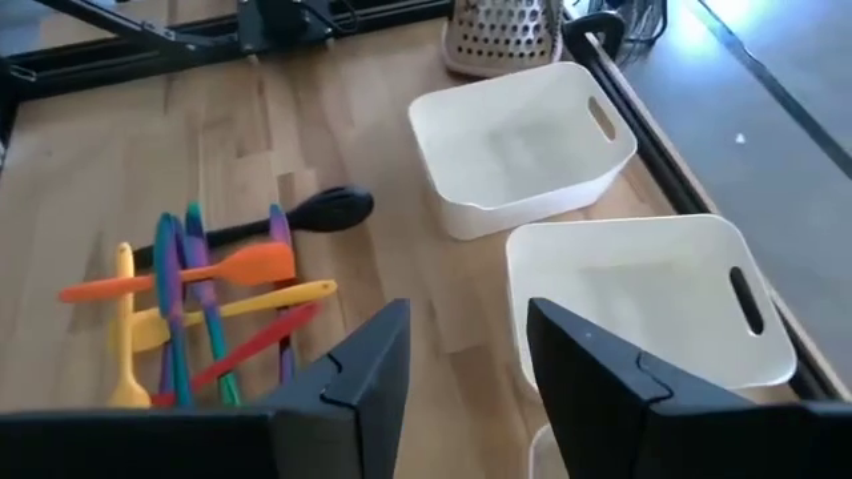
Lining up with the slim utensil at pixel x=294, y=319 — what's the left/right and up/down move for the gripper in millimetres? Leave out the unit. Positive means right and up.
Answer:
[-132, -142]
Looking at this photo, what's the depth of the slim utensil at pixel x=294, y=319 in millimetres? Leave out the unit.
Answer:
374
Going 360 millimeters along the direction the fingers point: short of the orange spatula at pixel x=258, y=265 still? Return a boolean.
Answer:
false
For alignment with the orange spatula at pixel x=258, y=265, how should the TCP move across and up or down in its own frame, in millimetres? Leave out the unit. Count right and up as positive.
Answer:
[-173, -107]
